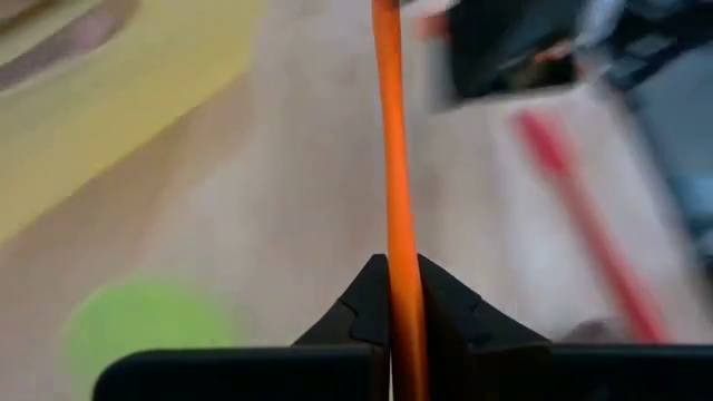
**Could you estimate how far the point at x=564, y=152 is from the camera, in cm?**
~29.4 centimeters

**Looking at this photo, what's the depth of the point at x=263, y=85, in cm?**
~23.0 centimeters

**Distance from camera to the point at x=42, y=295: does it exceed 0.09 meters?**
yes

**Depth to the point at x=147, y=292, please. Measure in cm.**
~15.2 centimeters

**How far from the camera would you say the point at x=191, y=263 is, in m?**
~0.163 meters

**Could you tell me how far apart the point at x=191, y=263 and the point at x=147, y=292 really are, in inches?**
~0.8 inches

